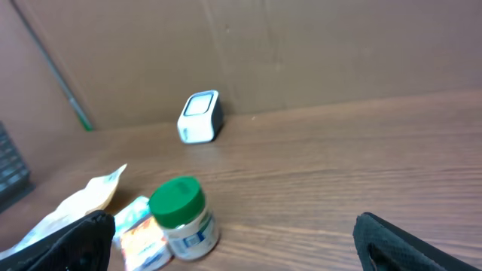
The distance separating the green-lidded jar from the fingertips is 19.6 cm.
